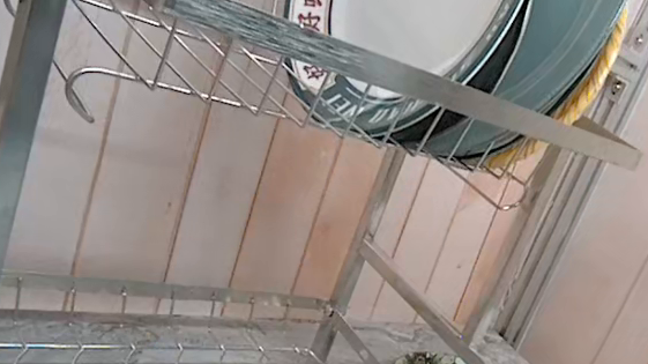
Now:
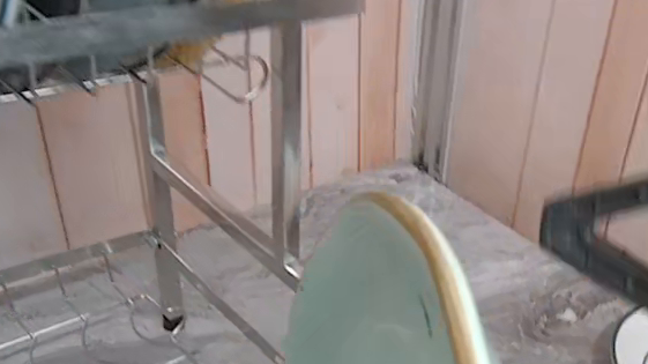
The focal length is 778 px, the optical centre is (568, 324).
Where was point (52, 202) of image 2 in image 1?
[231, 260]
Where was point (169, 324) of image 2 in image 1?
out of view
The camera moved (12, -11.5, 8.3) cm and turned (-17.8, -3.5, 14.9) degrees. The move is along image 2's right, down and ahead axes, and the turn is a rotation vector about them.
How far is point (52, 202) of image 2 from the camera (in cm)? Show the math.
Same point in image 1: (231, 260)
Lens distortion: small, but non-square pixels can throw off triangulation
Estimated depth: about 66.7 cm
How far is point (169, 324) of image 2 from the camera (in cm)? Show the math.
Same point in image 1: out of view, so can't triangulate
Estimated depth: about 64.1 cm
